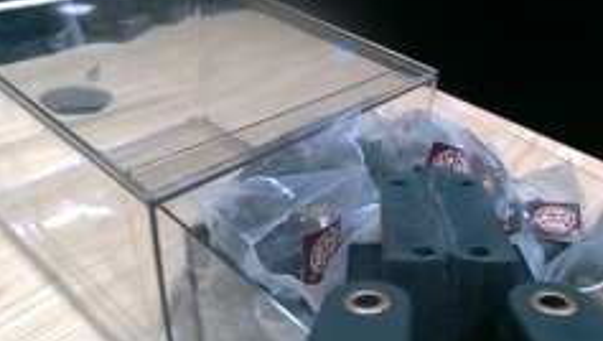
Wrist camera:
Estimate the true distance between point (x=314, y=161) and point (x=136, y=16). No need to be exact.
196 millimetres
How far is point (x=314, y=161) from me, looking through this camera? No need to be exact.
197 millimetres
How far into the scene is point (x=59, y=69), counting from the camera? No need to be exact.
324 millimetres
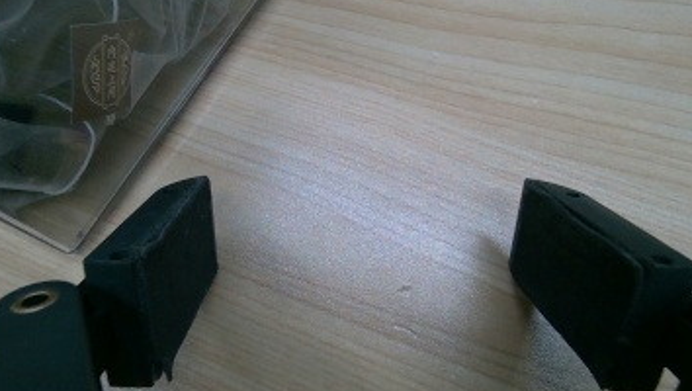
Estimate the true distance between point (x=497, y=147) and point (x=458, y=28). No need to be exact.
48 millimetres
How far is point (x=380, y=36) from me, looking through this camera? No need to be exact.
141 millimetres
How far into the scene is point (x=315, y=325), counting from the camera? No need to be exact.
97 millimetres
